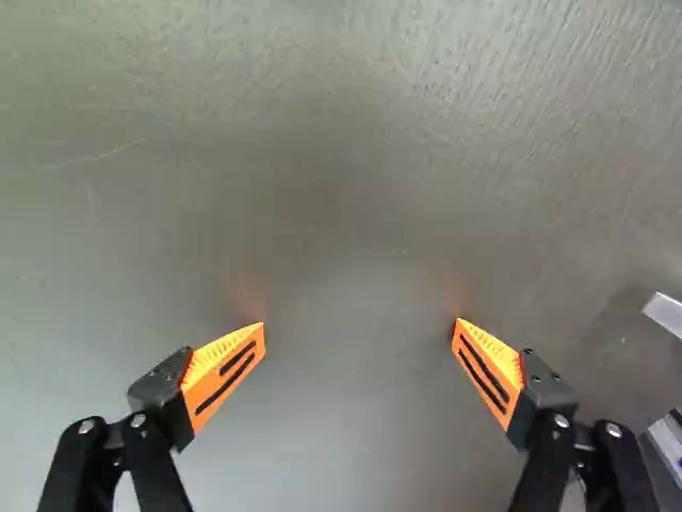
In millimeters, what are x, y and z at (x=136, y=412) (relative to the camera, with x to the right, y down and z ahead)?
(-83, 56, 97)

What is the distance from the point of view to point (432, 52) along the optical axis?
93 millimetres

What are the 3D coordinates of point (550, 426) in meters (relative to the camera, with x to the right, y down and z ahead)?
(0.072, 0.057, 0.090)

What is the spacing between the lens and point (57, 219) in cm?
11.9

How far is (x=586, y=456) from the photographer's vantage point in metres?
0.10

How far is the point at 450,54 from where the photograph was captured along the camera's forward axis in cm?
9.3

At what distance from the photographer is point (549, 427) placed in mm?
90

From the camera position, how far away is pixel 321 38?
0.09 m

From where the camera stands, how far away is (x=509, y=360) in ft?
0.40

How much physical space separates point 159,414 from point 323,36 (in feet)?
0.51

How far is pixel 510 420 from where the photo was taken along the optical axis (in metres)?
0.11

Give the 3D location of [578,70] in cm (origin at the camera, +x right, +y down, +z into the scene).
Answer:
(8.8, -7.5, 9.4)

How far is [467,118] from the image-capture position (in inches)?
4.06
